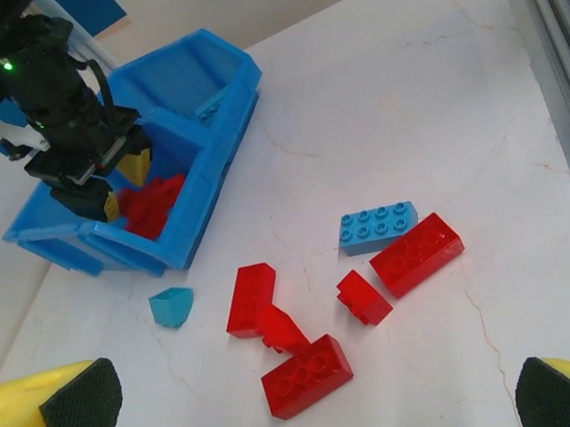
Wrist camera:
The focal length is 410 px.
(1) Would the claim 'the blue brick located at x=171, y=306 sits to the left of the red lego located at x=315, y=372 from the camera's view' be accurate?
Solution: Yes
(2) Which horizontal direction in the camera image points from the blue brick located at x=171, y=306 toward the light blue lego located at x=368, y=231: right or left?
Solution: Right
